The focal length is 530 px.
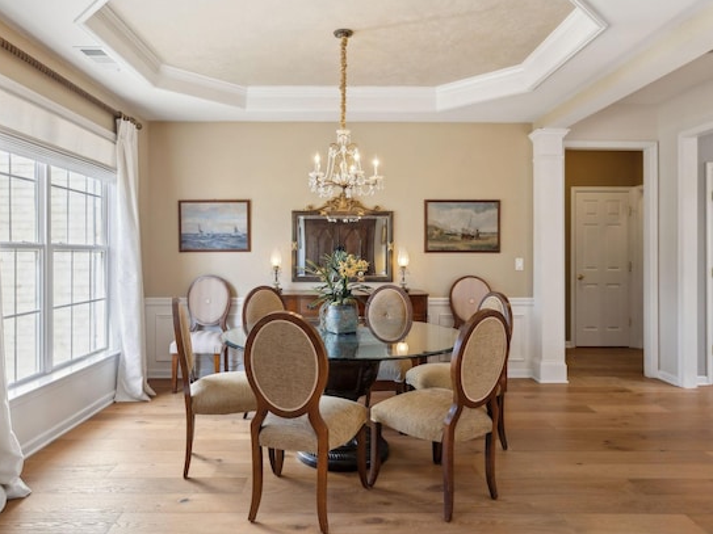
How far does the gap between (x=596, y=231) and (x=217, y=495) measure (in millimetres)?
6285

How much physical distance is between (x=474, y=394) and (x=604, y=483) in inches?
38.8

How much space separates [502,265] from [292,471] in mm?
3276

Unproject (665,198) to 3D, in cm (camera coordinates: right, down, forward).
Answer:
(307, -68, 530)

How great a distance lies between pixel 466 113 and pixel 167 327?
11.8 ft

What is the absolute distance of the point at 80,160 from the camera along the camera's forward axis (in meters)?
3.82

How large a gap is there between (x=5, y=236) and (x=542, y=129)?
4585 millimetres

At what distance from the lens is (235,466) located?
3057 millimetres

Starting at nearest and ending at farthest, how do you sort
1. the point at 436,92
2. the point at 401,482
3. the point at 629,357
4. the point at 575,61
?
the point at 401,482, the point at 575,61, the point at 436,92, the point at 629,357

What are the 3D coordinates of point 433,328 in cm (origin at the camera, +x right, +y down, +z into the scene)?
(54, 43, 371)

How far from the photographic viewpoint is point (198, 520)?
95.4 inches

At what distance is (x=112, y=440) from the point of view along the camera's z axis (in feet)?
11.4

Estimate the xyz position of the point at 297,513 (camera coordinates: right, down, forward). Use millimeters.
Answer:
(-282, 1174, 2494)

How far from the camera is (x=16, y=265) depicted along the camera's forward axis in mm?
3313

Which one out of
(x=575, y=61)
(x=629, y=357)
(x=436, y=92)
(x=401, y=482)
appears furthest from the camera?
(x=629, y=357)

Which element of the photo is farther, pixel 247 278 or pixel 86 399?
pixel 247 278

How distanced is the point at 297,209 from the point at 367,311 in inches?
61.9

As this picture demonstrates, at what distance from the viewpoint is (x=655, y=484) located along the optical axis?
2.83 metres

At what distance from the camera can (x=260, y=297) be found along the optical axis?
421 centimetres

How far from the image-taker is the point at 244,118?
16.8ft

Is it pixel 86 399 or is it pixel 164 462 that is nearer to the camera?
pixel 164 462

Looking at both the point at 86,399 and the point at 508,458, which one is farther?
the point at 86,399

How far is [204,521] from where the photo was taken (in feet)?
7.91
